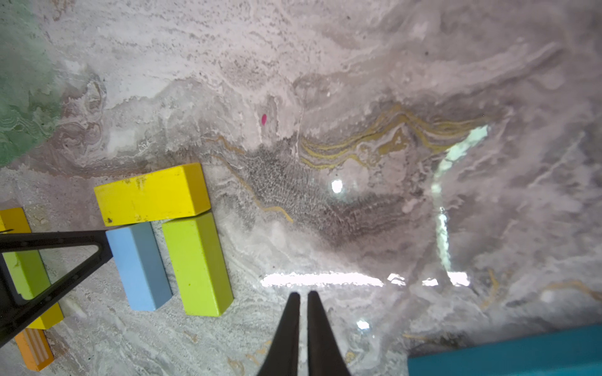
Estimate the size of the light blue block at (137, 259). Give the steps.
True span ~ 6.0 cm
Opposite edges: (127, 226), (153, 310)
Span in pixels = sqrt((153 - 127)**2 + (310 - 226)**2) = 88 px
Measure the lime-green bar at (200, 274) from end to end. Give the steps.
True span ~ 6.0 cm
Opposite edges: (186, 218), (211, 316)
Span in pixels = sqrt((211 - 186)**2 + (316 - 218)**2) = 101 px
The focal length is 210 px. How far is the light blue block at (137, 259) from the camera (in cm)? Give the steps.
Depth = focal length * true span / span in pixels = 210 * 6.0 / 88 = 14.3 cm
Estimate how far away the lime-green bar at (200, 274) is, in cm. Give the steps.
Depth = focal length * true span / span in pixels = 210 * 6.0 / 101 = 12.5 cm
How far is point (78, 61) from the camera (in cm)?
15.4
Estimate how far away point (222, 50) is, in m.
0.116
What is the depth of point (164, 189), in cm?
12.8
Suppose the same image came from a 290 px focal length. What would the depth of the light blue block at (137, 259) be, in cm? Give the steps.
Depth = focal length * true span / span in pixels = 290 * 6.0 / 88 = 19.8 cm
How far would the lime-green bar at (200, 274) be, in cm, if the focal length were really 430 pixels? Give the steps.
Depth = focal length * true span / span in pixels = 430 * 6.0 / 101 = 25.5 cm
